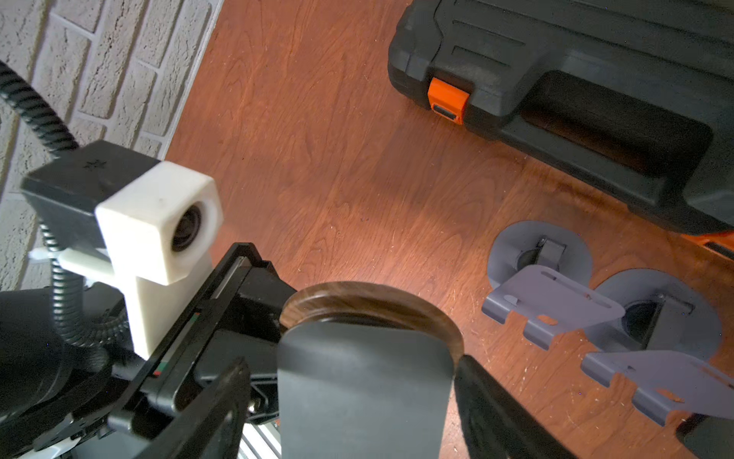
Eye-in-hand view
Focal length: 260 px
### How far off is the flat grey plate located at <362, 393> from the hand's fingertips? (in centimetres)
0.9cm.

